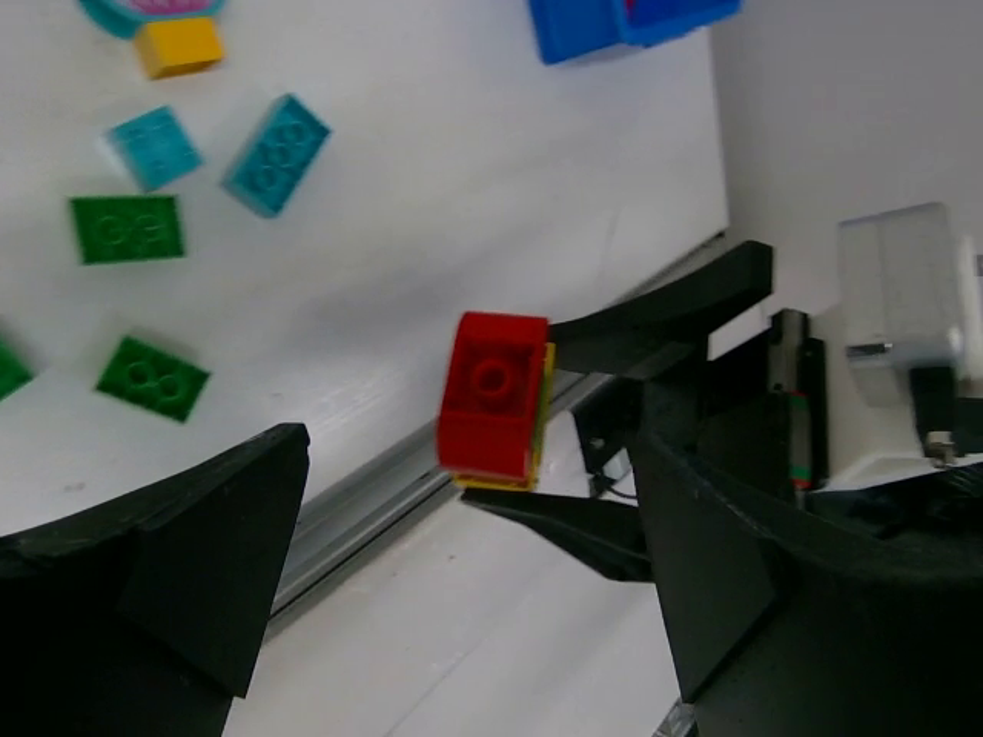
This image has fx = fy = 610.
**Question:** Tell me the x, y and z of the small teal square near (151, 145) as seen from the camera, in m, with x right, y down, z forward.
**Answer:** -0.170, -0.114, 0.298

